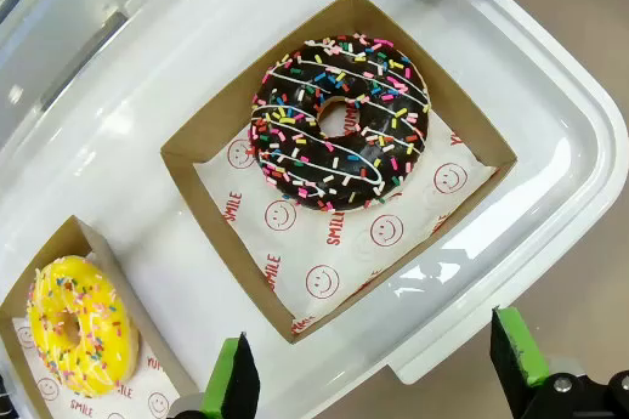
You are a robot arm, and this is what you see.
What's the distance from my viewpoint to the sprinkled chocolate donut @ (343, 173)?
204 mm.
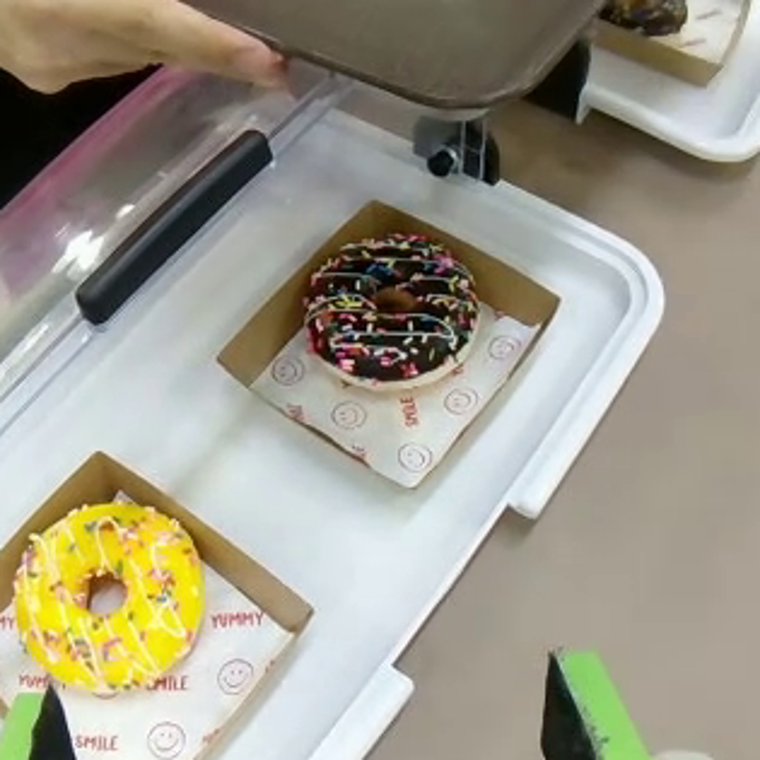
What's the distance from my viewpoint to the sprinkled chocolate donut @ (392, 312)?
453 mm.
